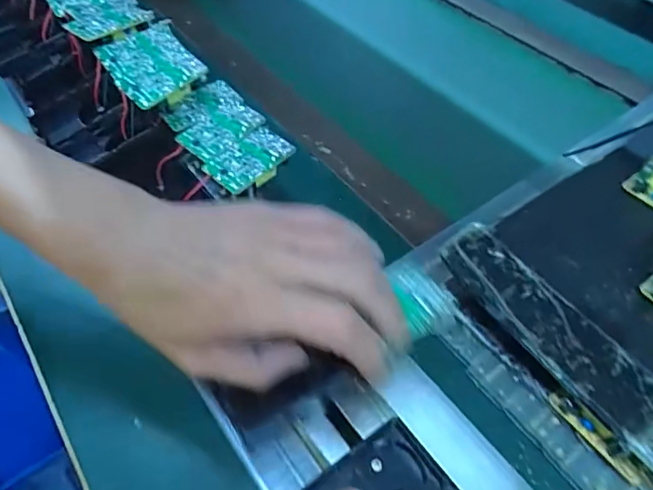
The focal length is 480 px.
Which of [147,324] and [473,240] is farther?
[473,240]

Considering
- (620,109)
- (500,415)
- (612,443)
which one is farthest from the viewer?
(620,109)

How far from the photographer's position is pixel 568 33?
0.60 m

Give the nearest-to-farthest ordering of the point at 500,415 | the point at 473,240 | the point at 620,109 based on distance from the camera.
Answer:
the point at 500,415, the point at 473,240, the point at 620,109

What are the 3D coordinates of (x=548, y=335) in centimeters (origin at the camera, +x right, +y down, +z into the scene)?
(14.8, 6.1, 32.1)

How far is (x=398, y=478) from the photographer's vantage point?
0.25m

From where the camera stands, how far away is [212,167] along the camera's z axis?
349 millimetres

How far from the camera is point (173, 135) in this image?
0.37 m

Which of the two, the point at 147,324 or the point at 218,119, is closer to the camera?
the point at 147,324

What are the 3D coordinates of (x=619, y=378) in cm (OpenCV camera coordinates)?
(18.4, 8.4, 30.3)

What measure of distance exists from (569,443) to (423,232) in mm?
196

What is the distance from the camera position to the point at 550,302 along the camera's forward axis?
33.7 centimetres

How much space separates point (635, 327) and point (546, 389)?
7.5 cm

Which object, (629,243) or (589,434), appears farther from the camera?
(629,243)

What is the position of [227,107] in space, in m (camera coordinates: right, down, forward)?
(-0.080, -0.112, 0.386)

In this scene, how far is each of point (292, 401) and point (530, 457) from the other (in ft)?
0.55

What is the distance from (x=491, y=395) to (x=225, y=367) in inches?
7.48

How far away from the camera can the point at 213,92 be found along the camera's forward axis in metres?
0.40

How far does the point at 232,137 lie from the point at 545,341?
0.27m

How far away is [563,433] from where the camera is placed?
0.32 meters

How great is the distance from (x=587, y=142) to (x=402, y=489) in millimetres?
405

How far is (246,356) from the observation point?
0.859 feet

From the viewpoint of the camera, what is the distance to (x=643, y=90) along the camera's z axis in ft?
1.82
